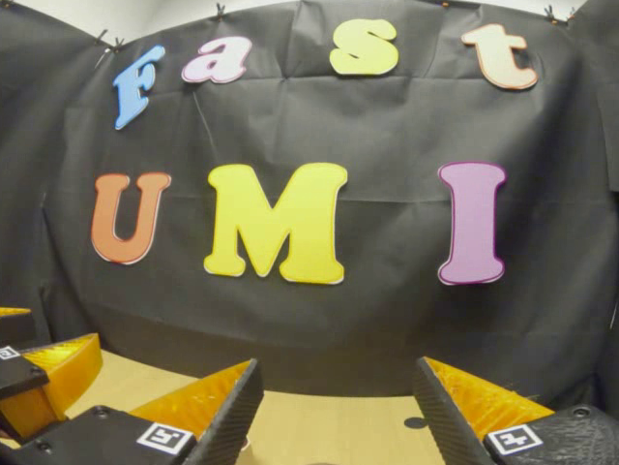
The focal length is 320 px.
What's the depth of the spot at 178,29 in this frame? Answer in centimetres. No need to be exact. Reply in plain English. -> The range from the camera to the spot at 178,29 is 88 centimeters.
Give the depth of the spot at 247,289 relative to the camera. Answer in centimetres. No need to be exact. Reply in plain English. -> Along the camera's viewing axis, the spot at 247,289 is 73 centimeters out.
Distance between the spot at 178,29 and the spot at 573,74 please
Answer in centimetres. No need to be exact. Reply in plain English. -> Measured in 3D, the distance from the spot at 178,29 to the spot at 573,74 is 139 centimeters.
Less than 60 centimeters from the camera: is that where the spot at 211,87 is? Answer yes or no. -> No.
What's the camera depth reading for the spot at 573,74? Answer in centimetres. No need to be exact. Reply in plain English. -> In this image, the depth of the spot at 573,74 is roughly 55 centimeters.
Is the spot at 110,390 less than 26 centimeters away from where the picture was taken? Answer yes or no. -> No.
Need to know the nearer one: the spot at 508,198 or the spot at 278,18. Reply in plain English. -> When the spot at 508,198 and the spot at 278,18 are compared by distance to the camera, the closer is the spot at 508,198.
